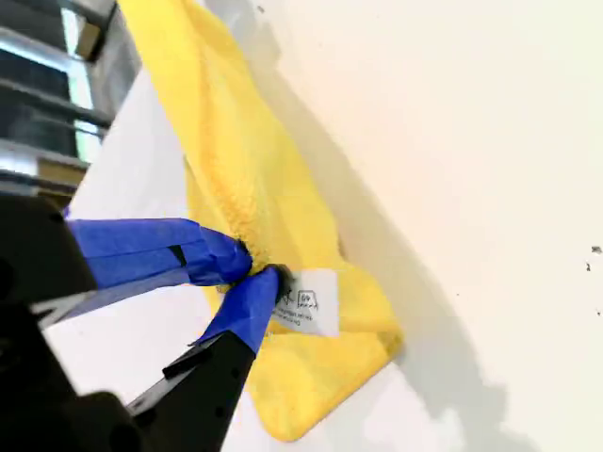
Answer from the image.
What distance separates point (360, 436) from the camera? 26.3 cm
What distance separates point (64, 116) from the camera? 221.9 cm
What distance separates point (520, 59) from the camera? 21.2 cm
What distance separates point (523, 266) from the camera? 20.8 cm
